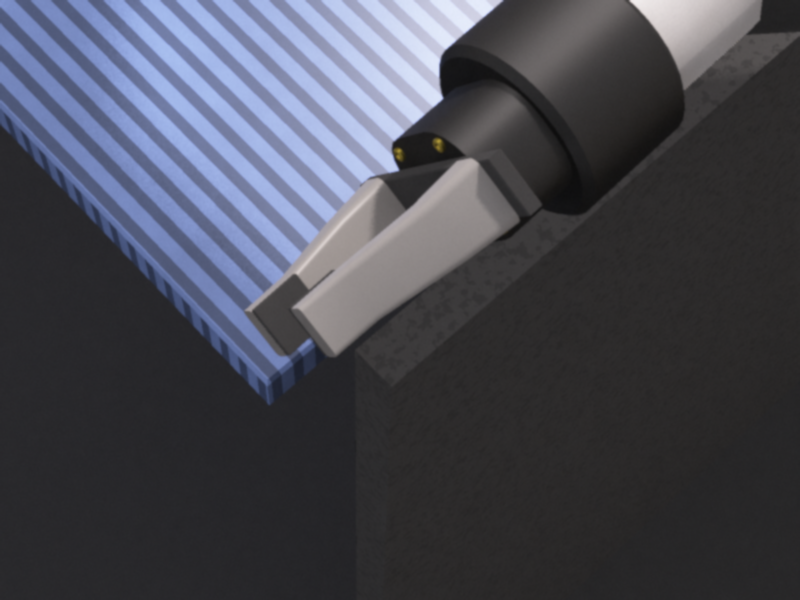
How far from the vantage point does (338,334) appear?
2.059 feet

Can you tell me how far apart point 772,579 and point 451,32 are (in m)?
0.681

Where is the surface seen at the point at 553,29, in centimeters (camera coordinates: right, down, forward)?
(5.0, -8.9, 65.9)

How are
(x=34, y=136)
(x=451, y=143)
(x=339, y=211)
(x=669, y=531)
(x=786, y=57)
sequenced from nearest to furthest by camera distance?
(x=451, y=143) < (x=339, y=211) < (x=786, y=57) < (x=34, y=136) < (x=669, y=531)

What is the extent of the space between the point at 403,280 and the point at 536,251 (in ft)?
0.492

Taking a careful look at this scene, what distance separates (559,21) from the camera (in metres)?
0.661

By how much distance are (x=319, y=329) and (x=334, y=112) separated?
402mm

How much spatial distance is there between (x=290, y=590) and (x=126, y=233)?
61.5 centimetres

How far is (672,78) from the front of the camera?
67.0 centimetres

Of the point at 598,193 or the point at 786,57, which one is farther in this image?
the point at 786,57

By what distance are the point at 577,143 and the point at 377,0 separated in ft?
1.331

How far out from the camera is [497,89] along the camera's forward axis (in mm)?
658

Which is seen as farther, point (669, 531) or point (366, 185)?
point (669, 531)

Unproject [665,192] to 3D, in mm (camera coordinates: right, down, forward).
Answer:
(110, -45, 836)

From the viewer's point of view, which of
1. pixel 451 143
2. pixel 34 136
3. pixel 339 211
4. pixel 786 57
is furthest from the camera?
pixel 34 136

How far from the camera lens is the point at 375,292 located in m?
0.629

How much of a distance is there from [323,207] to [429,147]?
0.332 m

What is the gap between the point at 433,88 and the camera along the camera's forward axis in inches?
40.17

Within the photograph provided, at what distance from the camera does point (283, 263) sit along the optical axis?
980mm

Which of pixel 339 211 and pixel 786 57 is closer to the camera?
pixel 339 211

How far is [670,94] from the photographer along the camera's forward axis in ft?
2.204

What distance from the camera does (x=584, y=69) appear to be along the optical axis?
0.655m

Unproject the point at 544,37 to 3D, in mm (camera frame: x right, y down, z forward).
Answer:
(47, -86, 658)
